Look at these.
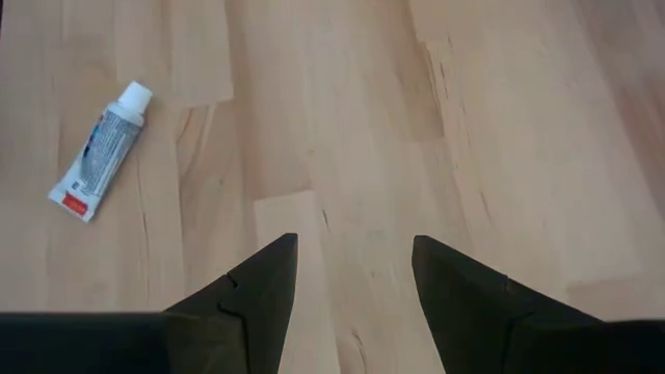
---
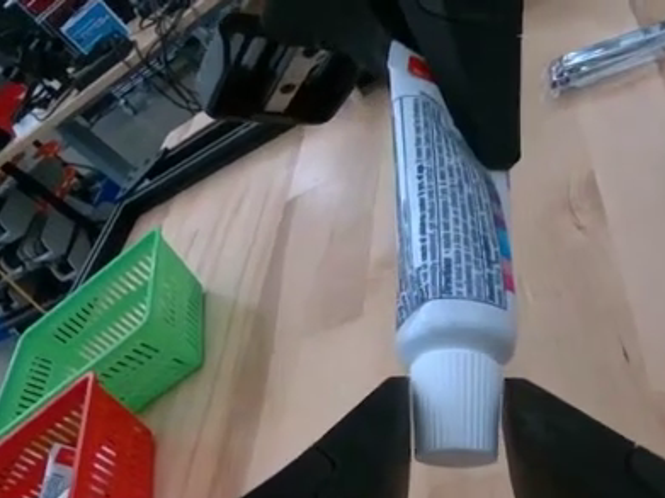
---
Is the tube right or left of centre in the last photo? Right.
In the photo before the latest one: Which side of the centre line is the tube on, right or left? Left.
